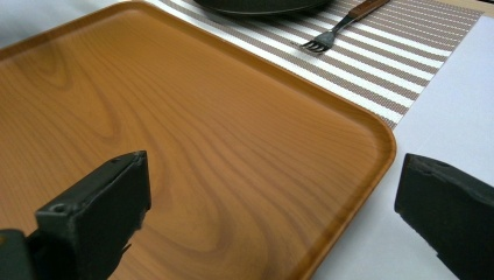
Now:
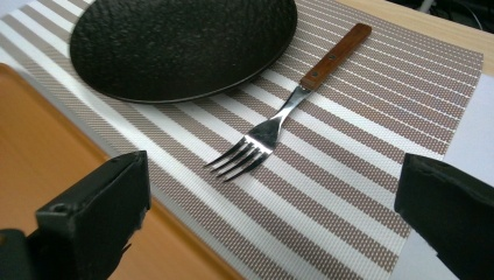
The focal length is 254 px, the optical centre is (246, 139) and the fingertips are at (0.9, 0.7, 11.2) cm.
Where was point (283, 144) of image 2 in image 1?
[337, 45]
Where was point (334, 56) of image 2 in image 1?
[372, 2]
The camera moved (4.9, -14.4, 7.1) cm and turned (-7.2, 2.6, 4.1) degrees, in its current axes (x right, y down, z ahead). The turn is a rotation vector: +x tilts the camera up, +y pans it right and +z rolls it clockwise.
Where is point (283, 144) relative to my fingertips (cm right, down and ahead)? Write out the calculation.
In image 1: (337, 45)
Lens distortion: small
Without the rotation = (337, 45) rotated by (7.2, -2.6, -4.1) degrees = (321, 2)
Disparity in y = 2 − 144 = -142 px
Pixels from centre = 2 − 139 = -137 px
Depth = (focal length × move down − pixels from centre × move ahead) ÷ disparity = (254 × (-14.4) − (-137) × 7.1) ÷ (-142) = (-3657.6 − (-972.7)) ÷ (-142) = -2684.9 ÷ (-142) = 18.9 cm
Right of the camera = (x − centre x) × depth ÷ focal length = (283 − 246) × 18.9 ÷ 254 = 2.8 cm
Down from the camera = (y − centre y) × depth ÷ focal length = (144 − 139) × 18.9 ÷ 254 = 0.4 cm
From the fingertips = (right, down, depth) − fingertips = (2.8, 0.4, 18.9) − (0.9, 0.7, 11.2) = (1.9, -0.3, 7.7) cm
Between the fingers? no
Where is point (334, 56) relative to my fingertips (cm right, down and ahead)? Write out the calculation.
In image 1: (372, 2)
Lens distortion: small
Without the rotation = (372, 2) rotated by (7.2, -2.6, -4.1) degrees = (356, -48)
Disparity in y = -48 − 56 = -104 px
Pixels from centre = -48 − 139 = -187 px
Depth = (focal length × move down − pixels from centre × move ahead) ÷ disparity = (254 × (-14.4) − (-187) × 7.1) ÷ (-104) = (-3657.6 − (-1327.7)) ÷ (-104) = -2329.9 ÷ (-104) = 22.4 cm
Right of the camera = (x − centre x) × depth ÷ focal length = (334 − 246) × 22.4 ÷ 254 = 7.8 cm
Down from the camera = (y − centre y) × depth ÷ focal length = (56 − 139) × 22.4 ÷ 254 = -7.3 cm
From the fingertips = (right, down, depth) − fingertips = (7.8, -7.3, 22.4) − (0.9, 0.7, 11.2) = (6.9, -8.0, 11.2) cm
Between the fingers? no
